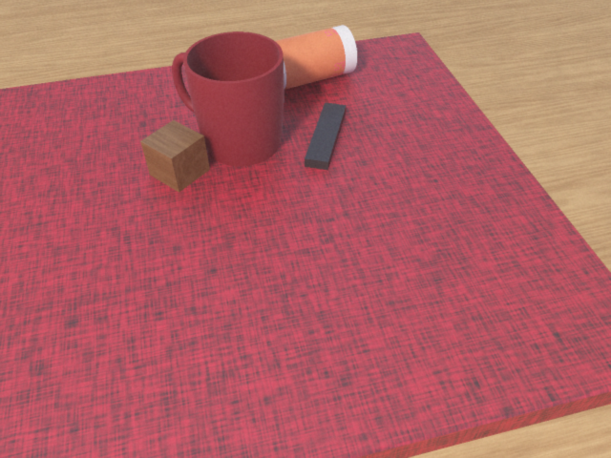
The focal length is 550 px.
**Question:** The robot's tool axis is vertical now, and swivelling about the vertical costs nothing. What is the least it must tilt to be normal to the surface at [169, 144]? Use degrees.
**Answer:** 0 degrees

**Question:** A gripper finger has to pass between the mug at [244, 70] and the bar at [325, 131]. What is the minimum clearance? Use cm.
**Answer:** 3 centimetres

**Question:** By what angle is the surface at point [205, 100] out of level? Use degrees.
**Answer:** 89 degrees

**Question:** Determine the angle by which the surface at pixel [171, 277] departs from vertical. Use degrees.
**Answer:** 90 degrees

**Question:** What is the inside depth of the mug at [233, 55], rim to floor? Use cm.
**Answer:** 10 centimetres

